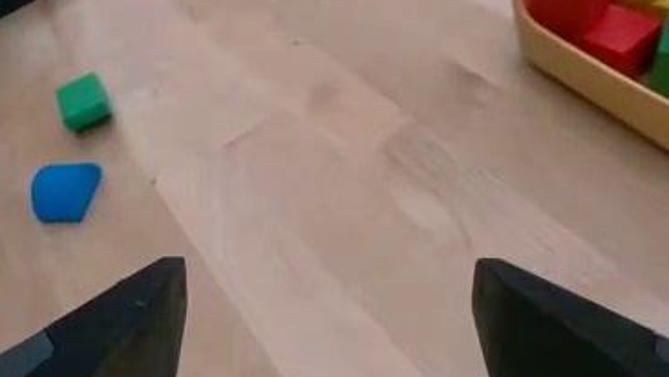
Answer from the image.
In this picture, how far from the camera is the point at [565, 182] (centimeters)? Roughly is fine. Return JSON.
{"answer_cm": 29}

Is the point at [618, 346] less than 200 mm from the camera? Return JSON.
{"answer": true}

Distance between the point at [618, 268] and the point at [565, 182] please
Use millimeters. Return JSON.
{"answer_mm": 49}

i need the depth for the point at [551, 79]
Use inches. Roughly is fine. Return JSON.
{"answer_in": 13}

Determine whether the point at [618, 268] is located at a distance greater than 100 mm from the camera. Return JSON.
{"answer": true}

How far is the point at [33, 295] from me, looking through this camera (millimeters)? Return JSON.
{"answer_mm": 306}

